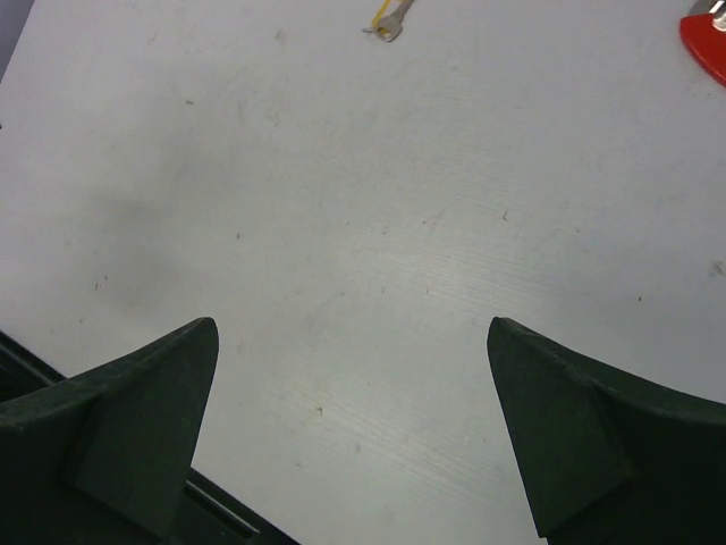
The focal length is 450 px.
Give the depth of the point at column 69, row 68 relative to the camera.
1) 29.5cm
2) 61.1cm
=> 2) 61.1cm
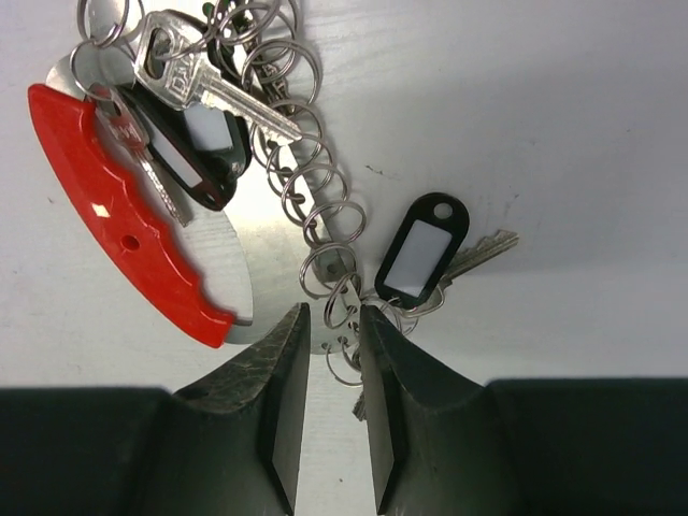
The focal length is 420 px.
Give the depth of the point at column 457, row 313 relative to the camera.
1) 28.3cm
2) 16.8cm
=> 2) 16.8cm
